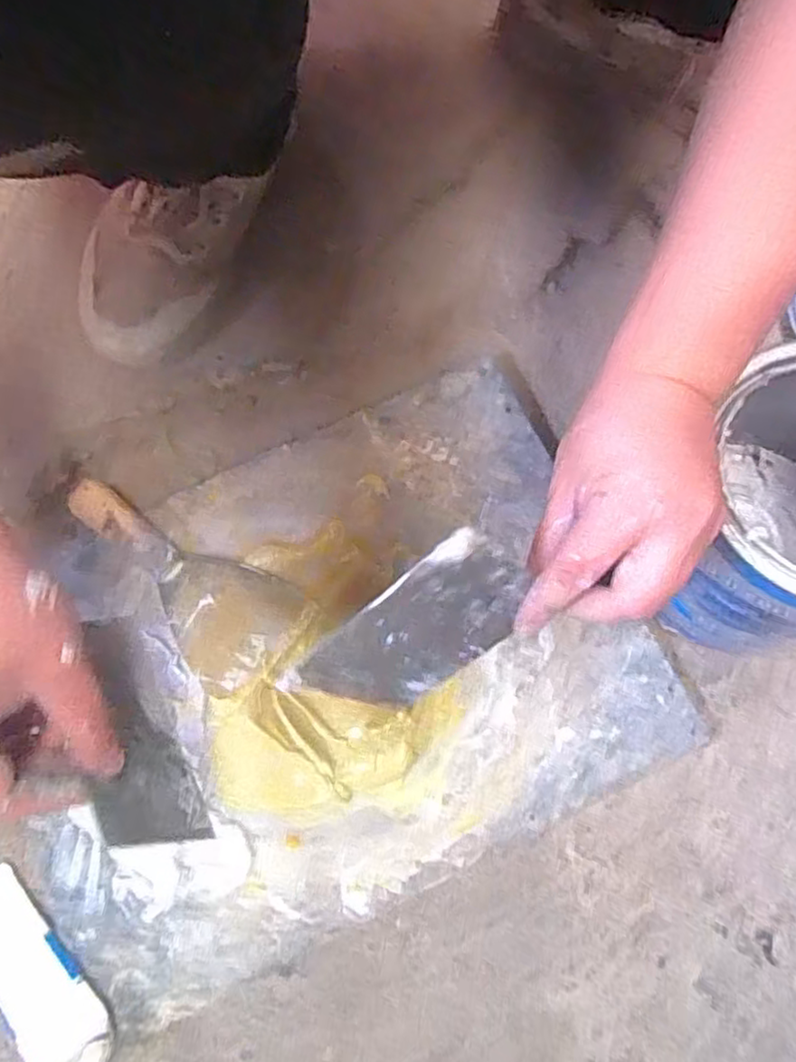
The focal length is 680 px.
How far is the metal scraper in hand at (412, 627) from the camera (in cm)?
33.2
